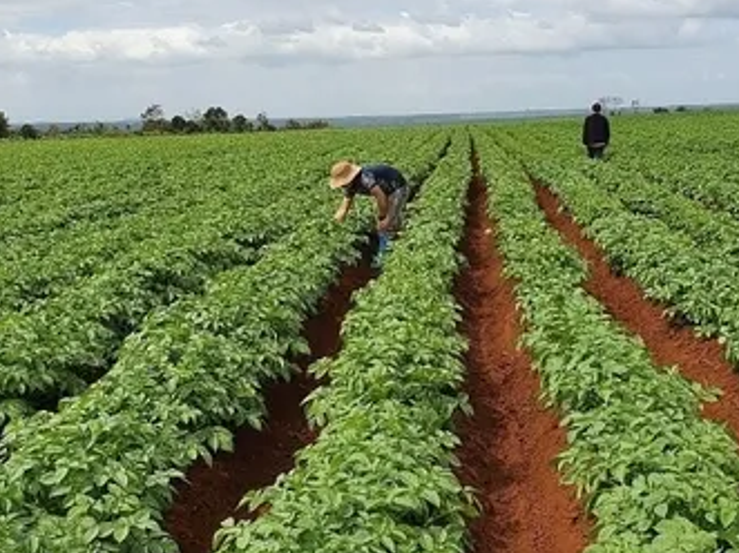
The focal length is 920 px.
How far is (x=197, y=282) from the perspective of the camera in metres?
13.9

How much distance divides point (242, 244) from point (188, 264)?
125 inches

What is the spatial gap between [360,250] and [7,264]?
652 cm

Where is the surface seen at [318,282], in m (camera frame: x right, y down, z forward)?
(-0.70, 0.07, 12.73)

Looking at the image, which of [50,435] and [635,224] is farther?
[635,224]

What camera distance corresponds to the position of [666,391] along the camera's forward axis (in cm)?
711

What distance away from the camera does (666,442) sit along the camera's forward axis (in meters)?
5.95

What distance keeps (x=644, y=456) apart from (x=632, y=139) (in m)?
43.4

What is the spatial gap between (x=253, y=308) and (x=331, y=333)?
2.91 meters

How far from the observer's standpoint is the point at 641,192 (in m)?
21.5

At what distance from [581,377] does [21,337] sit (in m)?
5.32

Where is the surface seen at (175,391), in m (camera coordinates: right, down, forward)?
(-1.58, 0.93, 7.73)

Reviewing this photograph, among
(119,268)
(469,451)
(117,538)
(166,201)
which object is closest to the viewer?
(117,538)

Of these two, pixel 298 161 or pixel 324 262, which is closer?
pixel 324 262

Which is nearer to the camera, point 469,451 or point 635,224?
point 469,451

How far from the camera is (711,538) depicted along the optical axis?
181 inches

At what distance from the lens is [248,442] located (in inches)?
352

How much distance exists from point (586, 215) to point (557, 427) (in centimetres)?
1077

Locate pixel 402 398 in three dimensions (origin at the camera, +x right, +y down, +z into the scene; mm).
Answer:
(287, 1010, 7779)

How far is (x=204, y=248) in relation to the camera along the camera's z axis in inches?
594

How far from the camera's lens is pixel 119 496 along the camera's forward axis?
580cm

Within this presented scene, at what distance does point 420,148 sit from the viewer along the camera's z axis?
44.7 meters

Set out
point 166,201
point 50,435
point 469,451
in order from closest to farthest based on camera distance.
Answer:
point 50,435 < point 469,451 < point 166,201
